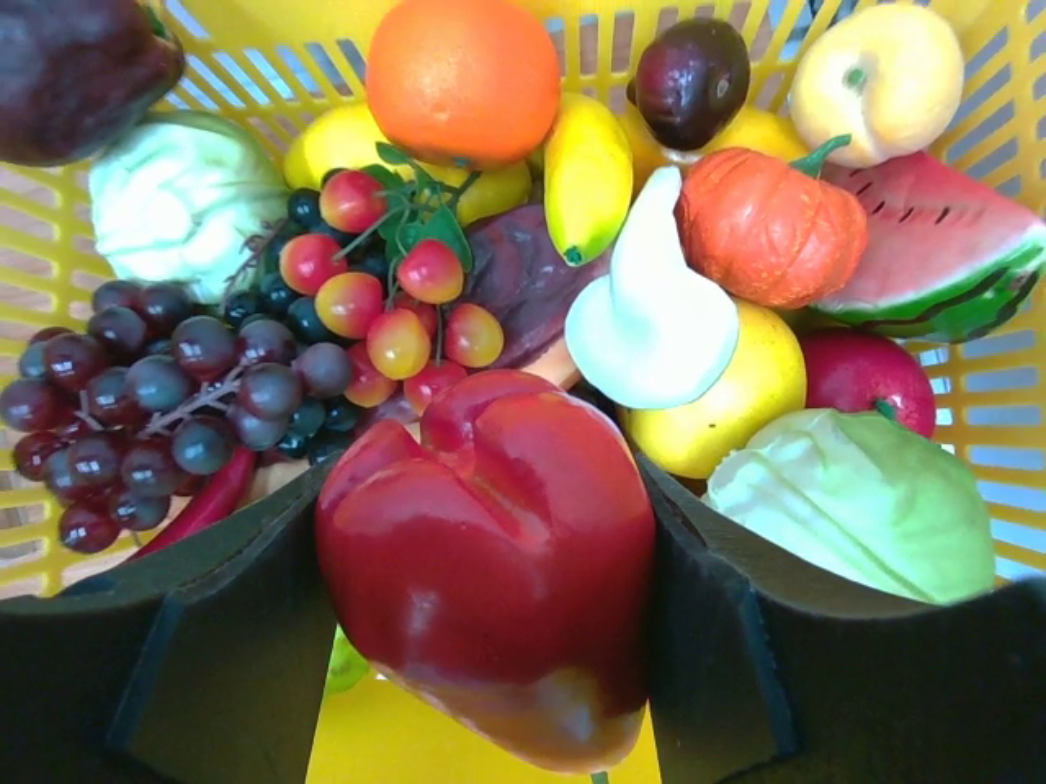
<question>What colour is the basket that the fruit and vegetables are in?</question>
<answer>The basket is yellow.</answer>
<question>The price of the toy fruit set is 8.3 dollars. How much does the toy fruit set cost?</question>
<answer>8.3 dollars.</answer>
<question>Let me check the distance from the orange near [463, 74] to the red bell pepper near [491, 570]. Roughly is fine.</question>
<answer>20 cm</answer>
<question>Can you estimate how wide the red bell pepper near [491, 570] actually is? Roughly is fine.</question>
<answer>5 cm</answer>
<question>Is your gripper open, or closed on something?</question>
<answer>Closed on a red object.</answer>
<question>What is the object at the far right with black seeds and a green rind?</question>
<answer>A slice of watermelon.</answer>
